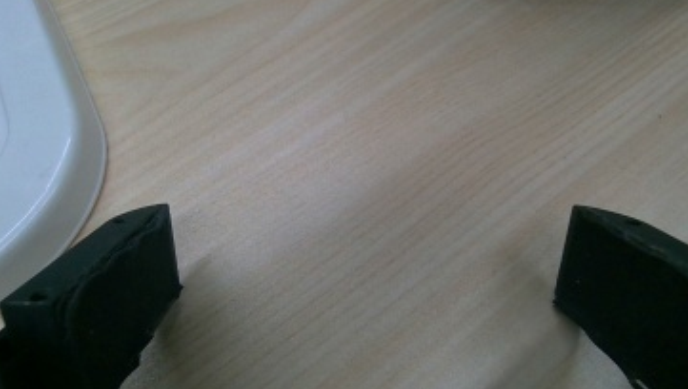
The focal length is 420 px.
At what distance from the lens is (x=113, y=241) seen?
0.070 m

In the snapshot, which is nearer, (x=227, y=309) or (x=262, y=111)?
(x=227, y=309)

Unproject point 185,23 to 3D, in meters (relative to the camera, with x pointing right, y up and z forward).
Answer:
(-0.054, 0.058, 0.140)

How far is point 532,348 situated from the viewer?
0.314ft

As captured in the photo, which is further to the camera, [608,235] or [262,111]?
[262,111]

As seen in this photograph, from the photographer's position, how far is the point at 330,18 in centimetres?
14.2

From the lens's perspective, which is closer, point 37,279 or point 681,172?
point 37,279

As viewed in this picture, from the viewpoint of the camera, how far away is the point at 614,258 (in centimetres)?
7.3

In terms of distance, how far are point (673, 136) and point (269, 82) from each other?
0.120 m

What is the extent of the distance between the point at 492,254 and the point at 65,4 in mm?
164

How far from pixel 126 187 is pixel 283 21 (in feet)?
0.246

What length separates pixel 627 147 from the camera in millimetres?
121

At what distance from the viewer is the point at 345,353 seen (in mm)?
94

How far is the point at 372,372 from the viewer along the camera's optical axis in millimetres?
93

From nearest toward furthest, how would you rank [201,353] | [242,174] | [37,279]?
1. [37,279]
2. [201,353]
3. [242,174]

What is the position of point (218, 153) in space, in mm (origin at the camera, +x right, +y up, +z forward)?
(-36, 12, 117)

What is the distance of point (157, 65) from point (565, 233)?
13.0 centimetres

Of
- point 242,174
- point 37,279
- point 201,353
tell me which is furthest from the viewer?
point 242,174

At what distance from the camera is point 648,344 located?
0.224 feet

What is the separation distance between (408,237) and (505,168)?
0.035 metres

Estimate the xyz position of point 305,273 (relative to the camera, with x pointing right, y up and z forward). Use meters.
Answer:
(-0.010, -0.020, 0.102)

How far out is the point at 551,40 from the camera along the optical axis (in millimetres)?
139

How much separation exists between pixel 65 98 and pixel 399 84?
96 mm
